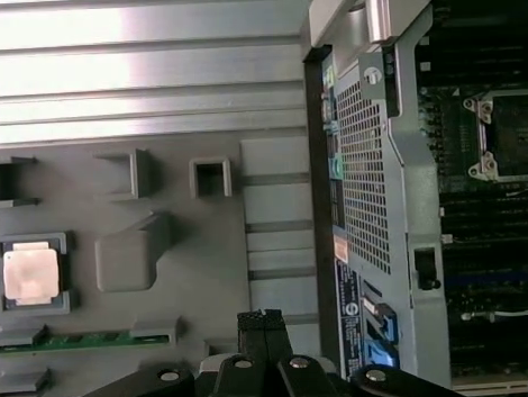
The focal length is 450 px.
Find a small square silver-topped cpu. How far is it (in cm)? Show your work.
Pixel: (30, 270)
Edge pixels: (29, 243), (32, 304)
Size in pixels = sqrt((32 - 29)^2 + (304 - 243)^2) = 61 px
Actual size: about 4.8 cm
Distance = focal length * actual size / size in pixels = 450 * 4.8 / 61 = 35.4 cm
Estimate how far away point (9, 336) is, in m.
0.345
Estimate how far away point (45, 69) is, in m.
0.378
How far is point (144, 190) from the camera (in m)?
0.350
